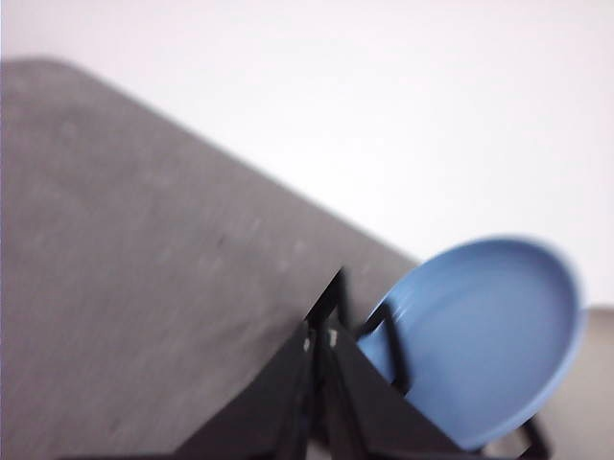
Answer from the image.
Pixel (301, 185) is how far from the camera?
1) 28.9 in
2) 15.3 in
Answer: 1
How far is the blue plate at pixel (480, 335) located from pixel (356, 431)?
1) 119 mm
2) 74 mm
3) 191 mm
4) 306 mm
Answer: 4
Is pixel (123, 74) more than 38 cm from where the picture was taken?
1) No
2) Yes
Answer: 2
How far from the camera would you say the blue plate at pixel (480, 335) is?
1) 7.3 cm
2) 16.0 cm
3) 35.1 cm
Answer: 3
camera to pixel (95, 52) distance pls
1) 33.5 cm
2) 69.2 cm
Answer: 2
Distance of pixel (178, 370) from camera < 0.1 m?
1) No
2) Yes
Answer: 1
